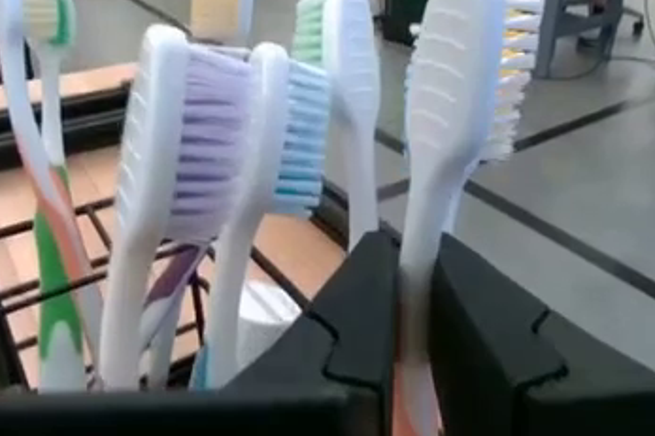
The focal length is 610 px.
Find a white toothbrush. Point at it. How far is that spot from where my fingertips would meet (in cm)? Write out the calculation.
Where the fingertips would meet: at (415, 259), depth ≈ 10.9 cm
White toothbrush: at (189, 100), depth ≈ 8.4 cm
Ahead = object depth - fingertip depth = 8.4 - 10.9 = -2.5 cm
Right of the fingertips ≈ -3.3 cm
Down from the fingertips ≈ -2.6 cm
Total distance = sqrt(ahead^2 + right^2 + down^2) = sqrt((-2.5)^2 + (-3.3)^2 + (-2.6)^2) = 4.9 cm
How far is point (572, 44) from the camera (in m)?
3.640
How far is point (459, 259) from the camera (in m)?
0.092
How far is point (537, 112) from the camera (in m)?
2.700
